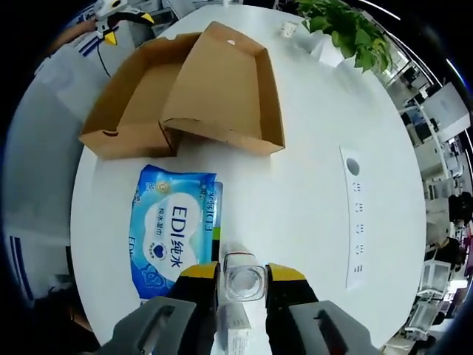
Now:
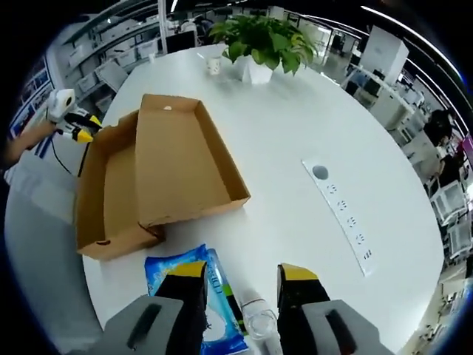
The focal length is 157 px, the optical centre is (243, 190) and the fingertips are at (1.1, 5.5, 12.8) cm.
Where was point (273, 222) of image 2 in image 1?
[293, 186]
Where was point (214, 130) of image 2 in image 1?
[271, 77]
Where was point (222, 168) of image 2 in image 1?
[265, 111]
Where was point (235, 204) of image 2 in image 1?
[266, 145]
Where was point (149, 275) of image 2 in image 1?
[142, 183]
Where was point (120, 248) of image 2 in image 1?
[126, 147]
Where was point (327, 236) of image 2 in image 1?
[334, 228]
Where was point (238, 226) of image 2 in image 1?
[257, 172]
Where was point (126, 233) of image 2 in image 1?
[140, 128]
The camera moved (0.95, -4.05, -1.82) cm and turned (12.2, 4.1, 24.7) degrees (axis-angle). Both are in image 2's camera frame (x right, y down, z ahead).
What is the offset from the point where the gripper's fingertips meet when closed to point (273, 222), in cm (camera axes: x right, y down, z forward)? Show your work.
In image 1: (293, 186)
Lens distortion: too large to triangulate
Estimated depth ~ 26.3 cm
Right of the camera ~ 5.3 cm
Down from the camera ~ 5.6 cm
Offset = (right, down, depth) - fingertips = (5.3, 5.6, 26.3) - (1.1, 5.5, 12.8) = (4.2, 0.1, 13.5) cm
Between the fingers? no
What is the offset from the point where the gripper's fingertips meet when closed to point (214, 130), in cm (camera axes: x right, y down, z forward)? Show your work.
In image 1: (271, 77)
Lens distortion: too large to triangulate
Estimated depth ~ 29.2 cm
Right of the camera ~ -5.6 cm
Down from the camera ~ -12.0 cm
Offset = (right, down, depth) - fingertips = (-5.6, -12.0, 29.2) - (1.1, 5.5, 12.8) = (-6.7, -17.5, 16.4) cm
Between the fingers? no
